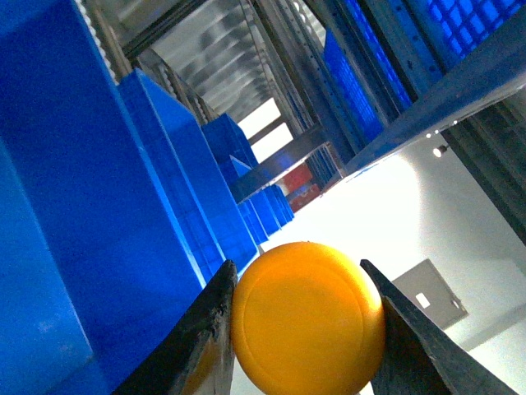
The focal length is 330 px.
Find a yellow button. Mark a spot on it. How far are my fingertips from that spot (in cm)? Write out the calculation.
Where the fingertips would meet: at (292, 270), depth ≈ 10.2 cm
Yellow button: at (308, 305), depth ≈ 7.8 cm
Forward = object depth - fingertip depth = 7.8 - 10.2 = -2.4 cm
Right of the fingertips ≈ 0.2 cm
Down from the fingertips ≈ 0.4 cm
Distance = √(forward² + right² + down²) = √((-2.4)² + 0.2² + 0.4²) = 2.4 cm
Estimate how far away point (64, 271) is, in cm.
38.6
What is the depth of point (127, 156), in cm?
37.9
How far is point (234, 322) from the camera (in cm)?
7.9
